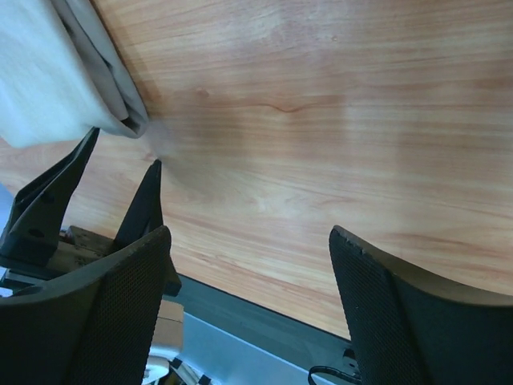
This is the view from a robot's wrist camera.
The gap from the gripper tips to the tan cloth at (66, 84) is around 174 mm.
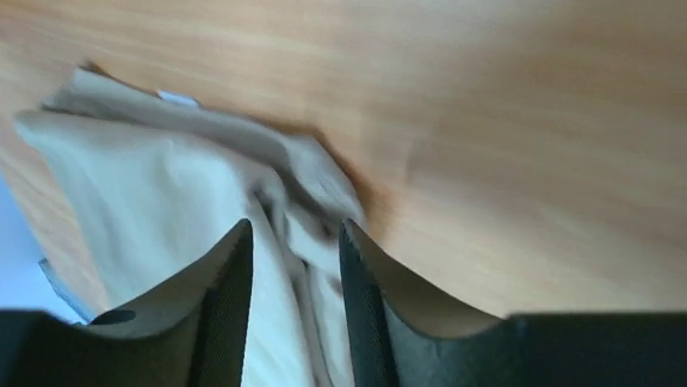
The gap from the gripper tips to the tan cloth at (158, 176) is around 101 mm.
